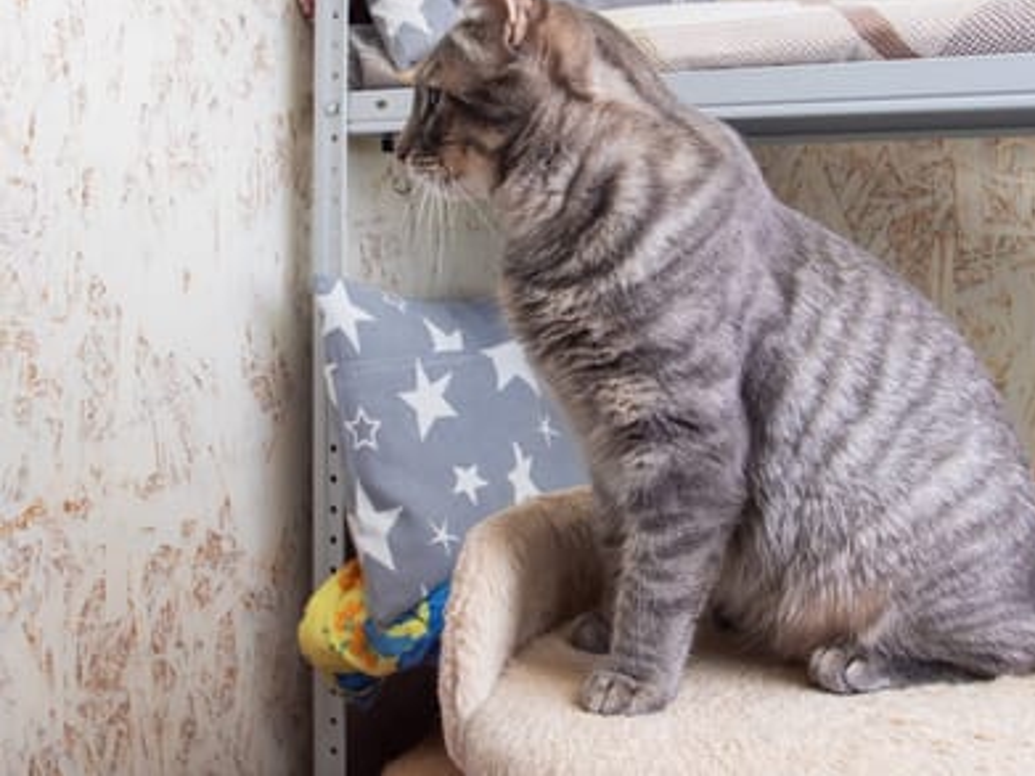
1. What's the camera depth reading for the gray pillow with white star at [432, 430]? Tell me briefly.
Estimated at 1.86m.
